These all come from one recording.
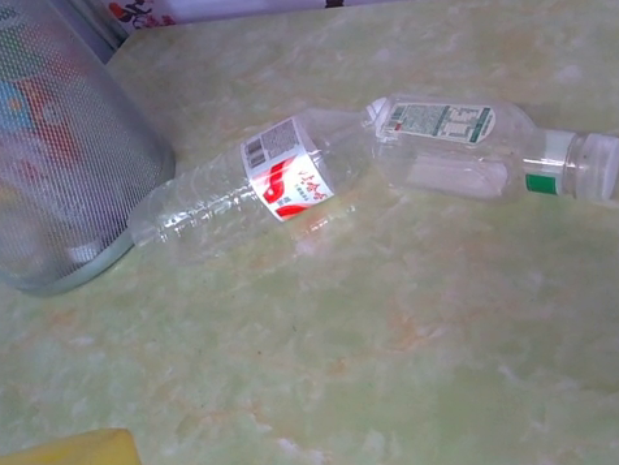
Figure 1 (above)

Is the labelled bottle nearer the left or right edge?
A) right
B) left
A

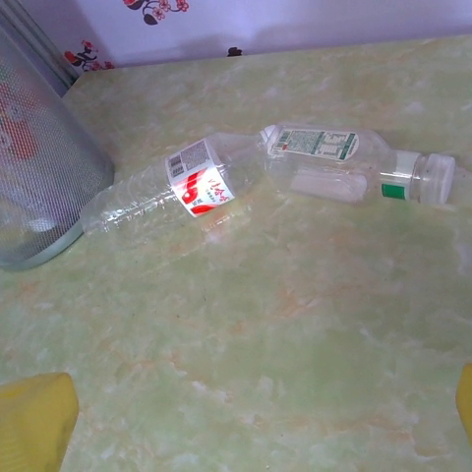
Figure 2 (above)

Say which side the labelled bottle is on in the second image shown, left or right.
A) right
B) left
A

